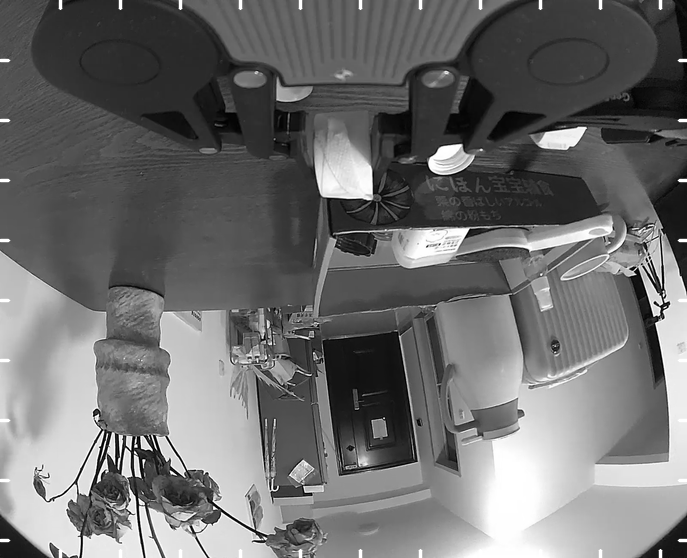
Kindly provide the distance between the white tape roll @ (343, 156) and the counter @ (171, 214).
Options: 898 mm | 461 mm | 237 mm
237 mm
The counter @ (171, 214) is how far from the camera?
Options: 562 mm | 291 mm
291 mm
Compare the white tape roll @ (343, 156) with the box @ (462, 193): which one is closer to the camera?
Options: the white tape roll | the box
the white tape roll
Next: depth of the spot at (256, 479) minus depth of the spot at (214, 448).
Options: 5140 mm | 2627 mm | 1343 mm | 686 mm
686 mm
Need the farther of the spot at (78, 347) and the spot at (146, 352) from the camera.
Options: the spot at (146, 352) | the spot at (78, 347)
the spot at (78, 347)
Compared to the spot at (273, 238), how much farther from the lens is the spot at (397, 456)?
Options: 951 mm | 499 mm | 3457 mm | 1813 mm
3457 mm
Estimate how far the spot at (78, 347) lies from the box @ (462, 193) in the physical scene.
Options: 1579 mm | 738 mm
738 mm
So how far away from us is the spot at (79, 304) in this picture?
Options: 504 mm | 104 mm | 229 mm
504 mm
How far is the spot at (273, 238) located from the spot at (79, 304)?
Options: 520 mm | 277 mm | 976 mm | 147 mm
520 mm
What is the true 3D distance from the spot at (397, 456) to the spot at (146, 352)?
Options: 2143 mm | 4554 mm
4554 mm
